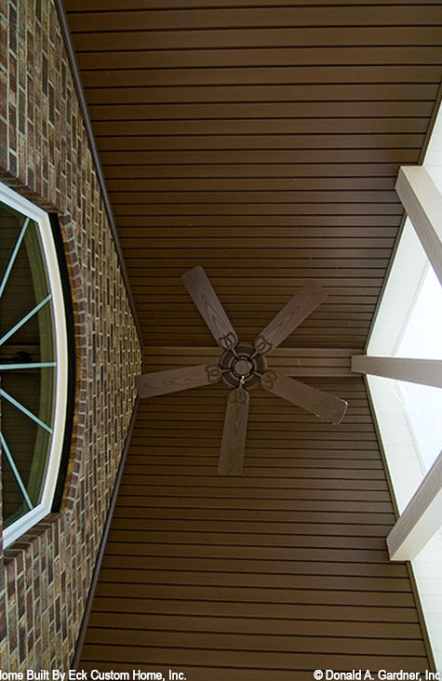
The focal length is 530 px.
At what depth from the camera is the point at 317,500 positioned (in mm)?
4182

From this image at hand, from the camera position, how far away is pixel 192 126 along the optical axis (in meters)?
3.49

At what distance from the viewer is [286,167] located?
3.65 metres

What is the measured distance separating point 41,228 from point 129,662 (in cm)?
295

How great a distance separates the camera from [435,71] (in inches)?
124

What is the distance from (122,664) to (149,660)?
0.61 ft

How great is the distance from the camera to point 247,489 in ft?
13.9

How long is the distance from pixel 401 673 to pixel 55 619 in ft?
7.54

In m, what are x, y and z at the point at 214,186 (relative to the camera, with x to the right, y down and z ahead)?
(-0.05, -1.11, 3.79)

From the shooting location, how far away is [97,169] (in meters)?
3.60

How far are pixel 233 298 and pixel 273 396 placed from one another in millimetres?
913

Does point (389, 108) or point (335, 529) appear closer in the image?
point (389, 108)

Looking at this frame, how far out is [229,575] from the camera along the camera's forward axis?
390 cm

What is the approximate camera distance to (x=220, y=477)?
4285 millimetres

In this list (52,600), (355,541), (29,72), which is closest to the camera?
(29,72)

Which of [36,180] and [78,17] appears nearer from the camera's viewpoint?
[36,180]

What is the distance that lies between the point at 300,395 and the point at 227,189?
1605mm

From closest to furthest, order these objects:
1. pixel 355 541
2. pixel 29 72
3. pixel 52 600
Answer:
pixel 29 72, pixel 52 600, pixel 355 541

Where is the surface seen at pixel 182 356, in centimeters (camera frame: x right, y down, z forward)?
(-34, 15, 470)

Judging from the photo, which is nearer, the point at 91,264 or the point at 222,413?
the point at 91,264

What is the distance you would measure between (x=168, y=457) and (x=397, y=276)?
7.76 ft

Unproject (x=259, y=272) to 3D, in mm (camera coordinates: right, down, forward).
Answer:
(312, -560, 4296)

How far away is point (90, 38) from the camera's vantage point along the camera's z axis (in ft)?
10.3
